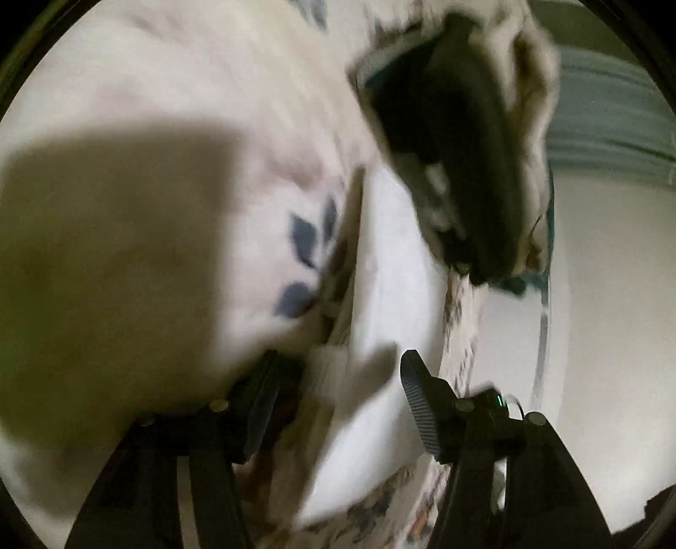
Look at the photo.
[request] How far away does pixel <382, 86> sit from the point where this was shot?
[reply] 134 mm
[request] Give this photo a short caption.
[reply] Gripper reaching for white cloth on a bed
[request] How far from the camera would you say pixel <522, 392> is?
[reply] 840 mm
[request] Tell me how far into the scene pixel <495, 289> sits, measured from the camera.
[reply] 1052 mm
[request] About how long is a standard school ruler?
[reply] About 30 centimetres
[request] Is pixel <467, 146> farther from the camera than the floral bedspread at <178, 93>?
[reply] yep
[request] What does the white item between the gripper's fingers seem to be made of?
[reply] Fabric, by the look of it
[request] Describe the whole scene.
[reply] Two black gripper fingers reach toward a white, cloth-like item lying on pale bedding with a leafy pattern. A bundle of dark and beige fabric lies beyond it, with a plain pale wall to the right. The view is tilted and a bit blurry, and a shadow falls across the bedding on the left.
